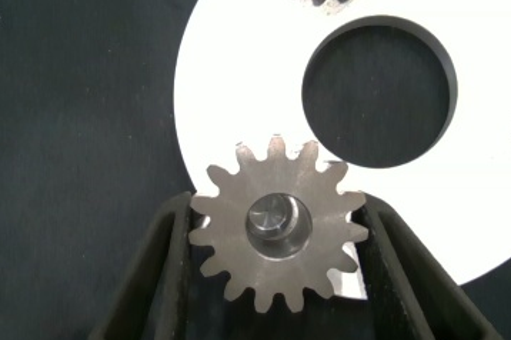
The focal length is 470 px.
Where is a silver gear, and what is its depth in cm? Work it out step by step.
Position in the image: (274, 266)
Endpoints: (279, 137), (279, 292)
Size in the image = 292 - 137 = 155 px
Actual size: about 3.5 cm
Depth = focal length * actual size / size in the image = 470 * 3.5 / 155 = 10.6 cm
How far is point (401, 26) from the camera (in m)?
0.158
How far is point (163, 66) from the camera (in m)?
0.165
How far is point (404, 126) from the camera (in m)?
0.158
